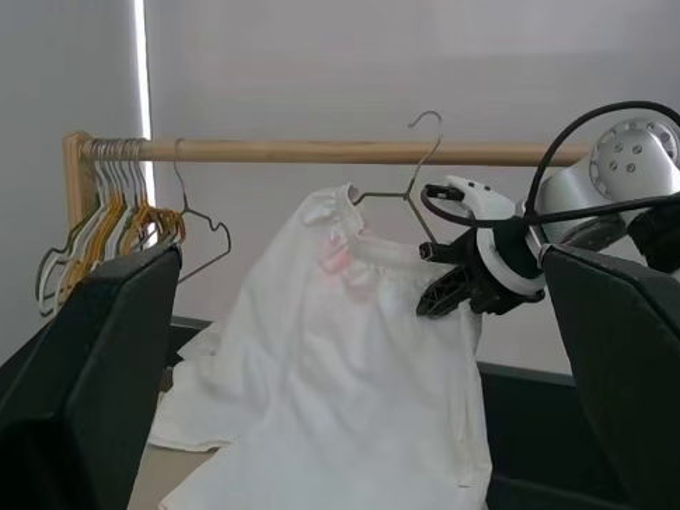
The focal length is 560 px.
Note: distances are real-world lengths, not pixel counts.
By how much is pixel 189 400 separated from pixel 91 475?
554 millimetres

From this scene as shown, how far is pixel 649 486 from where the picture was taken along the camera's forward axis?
78 millimetres

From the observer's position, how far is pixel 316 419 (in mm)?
545

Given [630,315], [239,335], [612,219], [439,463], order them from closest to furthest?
[630,315] → [612,219] → [439,463] → [239,335]

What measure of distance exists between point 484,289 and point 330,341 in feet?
0.65

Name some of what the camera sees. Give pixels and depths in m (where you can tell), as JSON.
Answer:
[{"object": "shorts", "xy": [337, 357], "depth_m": 0.566}, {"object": "wire hanger", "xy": [408, 189]}]

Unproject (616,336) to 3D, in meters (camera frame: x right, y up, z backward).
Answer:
(0.041, -0.012, -0.084)

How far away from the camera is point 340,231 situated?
0.62 m

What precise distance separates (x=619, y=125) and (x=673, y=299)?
347 mm

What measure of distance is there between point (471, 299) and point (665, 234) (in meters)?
0.15

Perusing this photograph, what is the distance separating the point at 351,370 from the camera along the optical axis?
1.824 feet

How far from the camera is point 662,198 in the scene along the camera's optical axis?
33.6 centimetres

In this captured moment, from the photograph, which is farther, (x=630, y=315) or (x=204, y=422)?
(x=204, y=422)

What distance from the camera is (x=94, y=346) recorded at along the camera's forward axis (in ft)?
0.21

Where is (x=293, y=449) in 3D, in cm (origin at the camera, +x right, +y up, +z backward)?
(-4.5, -18.4, -52.8)

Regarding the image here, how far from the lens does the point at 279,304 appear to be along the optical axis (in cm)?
61.4

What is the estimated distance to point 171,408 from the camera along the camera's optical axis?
1.913ft

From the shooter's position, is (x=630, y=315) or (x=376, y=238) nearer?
(x=630, y=315)
